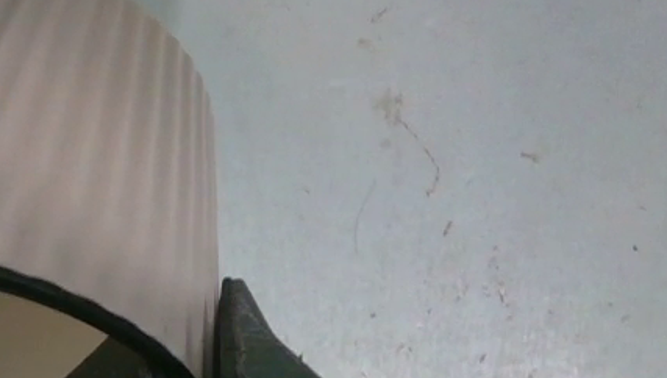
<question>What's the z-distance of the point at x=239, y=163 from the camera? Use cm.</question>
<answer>Approximately 22.0 cm.</answer>
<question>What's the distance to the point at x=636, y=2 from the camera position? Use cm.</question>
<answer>Approximately 23.9 cm.</answer>
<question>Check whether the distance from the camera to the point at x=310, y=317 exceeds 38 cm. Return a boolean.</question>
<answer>False</answer>
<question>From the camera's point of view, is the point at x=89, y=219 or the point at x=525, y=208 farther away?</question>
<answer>The point at x=525, y=208.</answer>
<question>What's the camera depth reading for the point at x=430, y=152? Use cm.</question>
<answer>Approximately 23.8 cm.</answer>
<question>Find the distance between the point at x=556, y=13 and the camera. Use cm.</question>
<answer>Approximately 23.2 cm.</answer>
